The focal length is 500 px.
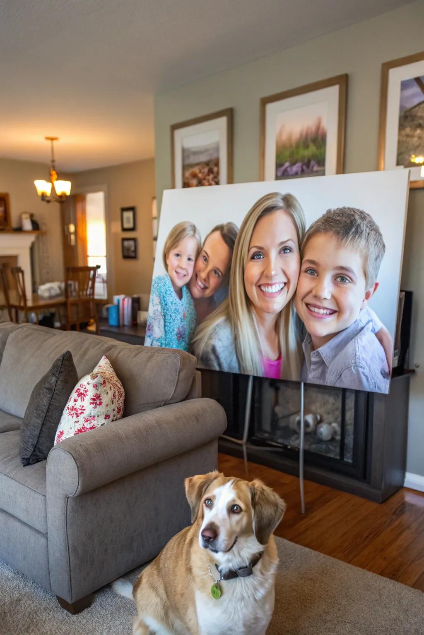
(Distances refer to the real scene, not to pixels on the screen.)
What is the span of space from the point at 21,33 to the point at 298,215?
1.93m

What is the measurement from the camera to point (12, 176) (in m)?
7.05

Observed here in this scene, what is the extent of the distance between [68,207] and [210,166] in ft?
16.7

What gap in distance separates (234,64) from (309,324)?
1939 mm

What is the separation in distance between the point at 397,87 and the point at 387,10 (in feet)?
1.33

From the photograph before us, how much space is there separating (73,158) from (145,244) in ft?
4.90

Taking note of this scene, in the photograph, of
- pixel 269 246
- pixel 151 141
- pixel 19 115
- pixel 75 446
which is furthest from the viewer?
pixel 151 141

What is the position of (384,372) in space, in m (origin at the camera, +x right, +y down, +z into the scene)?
(0.82, 0.26, 2.36)

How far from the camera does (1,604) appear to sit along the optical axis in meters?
1.86

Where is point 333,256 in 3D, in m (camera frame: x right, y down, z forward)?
(0.60, -0.30, 2.46)

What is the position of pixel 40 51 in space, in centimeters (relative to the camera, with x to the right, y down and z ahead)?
(-108, -168, 314)

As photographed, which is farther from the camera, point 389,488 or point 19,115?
point 19,115

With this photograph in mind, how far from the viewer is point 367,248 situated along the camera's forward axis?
239 cm

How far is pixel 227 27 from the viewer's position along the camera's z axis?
279cm

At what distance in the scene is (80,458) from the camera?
168 centimetres

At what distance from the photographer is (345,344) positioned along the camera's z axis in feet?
8.05

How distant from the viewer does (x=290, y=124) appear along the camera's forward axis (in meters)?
3.07

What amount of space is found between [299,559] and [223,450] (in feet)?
4.24

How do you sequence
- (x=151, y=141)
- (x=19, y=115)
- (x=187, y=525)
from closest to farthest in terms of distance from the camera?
(x=187, y=525) → (x=19, y=115) → (x=151, y=141)

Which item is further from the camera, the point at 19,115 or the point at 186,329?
the point at 19,115

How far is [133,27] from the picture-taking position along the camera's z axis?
2.79 meters

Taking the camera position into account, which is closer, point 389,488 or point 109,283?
point 389,488

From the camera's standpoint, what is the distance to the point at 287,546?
2.27 metres
